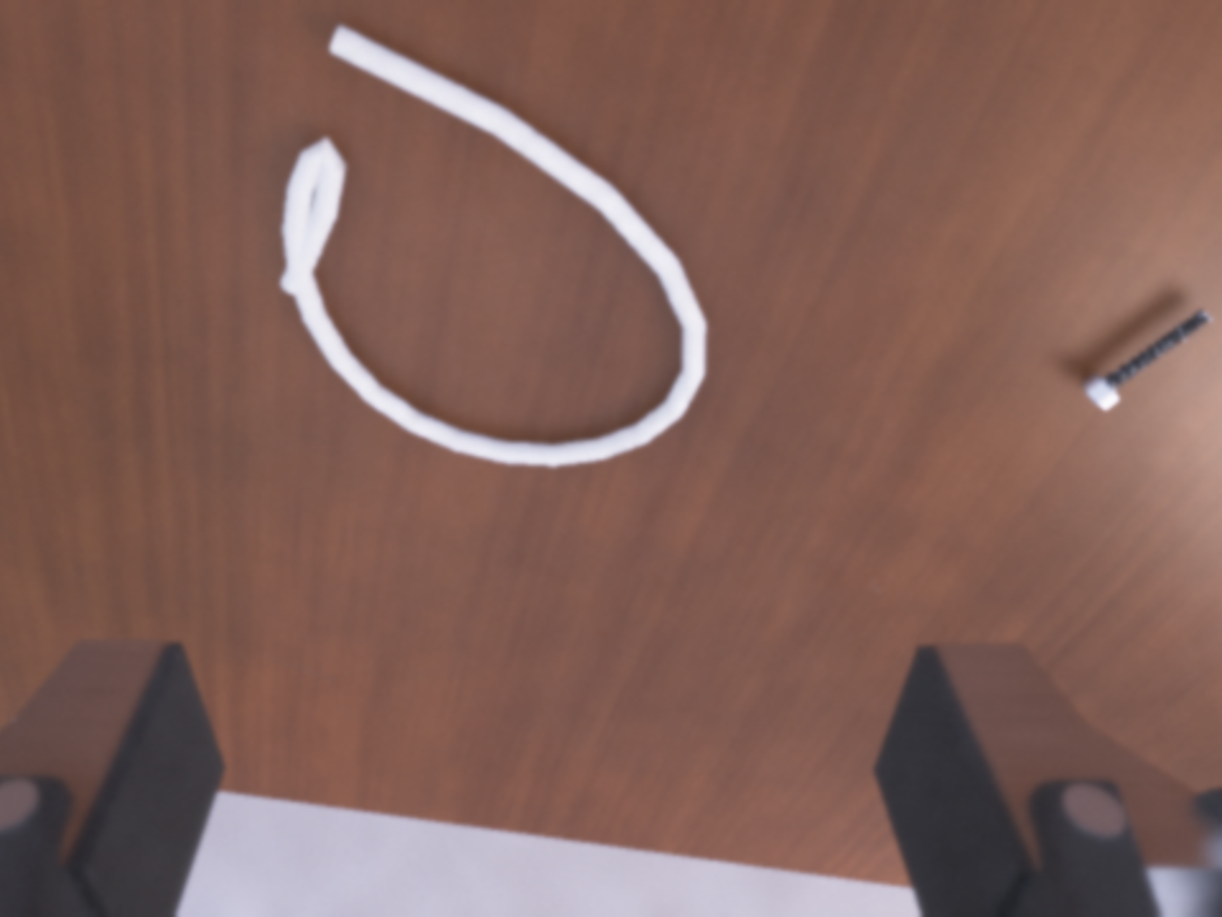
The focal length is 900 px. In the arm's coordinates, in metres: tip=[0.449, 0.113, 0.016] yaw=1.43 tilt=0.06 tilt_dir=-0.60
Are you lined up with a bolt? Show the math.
Bolt: pixel (1139, 362)
Spot straight below the gripper: (563, 243)
Gap right in the picture ≈ 0.124 m
Gap up in the picture ≈ -0.024 m
Picture right, in the arm's axes = (cos(yaw), sin(yaw)) = (cos(1.43), sin(1.43)) = (0.140, 0.990)
Picture up, in the arm's axes = (-sin(yaw), cos(yaw)) = (-0.990, 0.140)
Move = gap right * picture right + gap up * picture up = 0.124 * (0.140, 0.990) + (-0.024) * (-0.990, 0.140) = (0.041, 0.119) m
Target = tip + move = (0.449, 0.113) + (0.041, 0.119) = (0.490, 0.232) m
Length of the move = sqrt(0.041^2 + 0.119^2) = 0.126 m
Lined up (within 0.02 m)? 0.126 >= 0.02, so no
